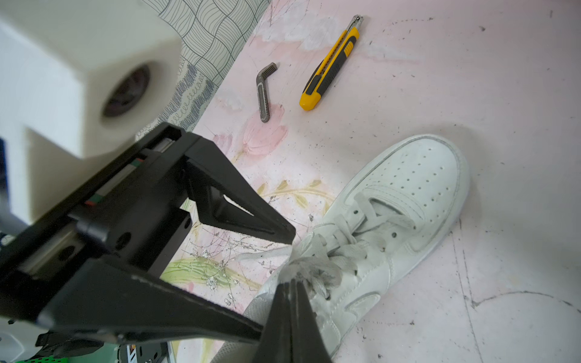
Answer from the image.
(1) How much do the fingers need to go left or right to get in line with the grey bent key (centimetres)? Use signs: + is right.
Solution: -4
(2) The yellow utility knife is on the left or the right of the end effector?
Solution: right
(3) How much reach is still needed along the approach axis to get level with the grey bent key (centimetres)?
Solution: 40
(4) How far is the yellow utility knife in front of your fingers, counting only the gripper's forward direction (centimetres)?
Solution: 29
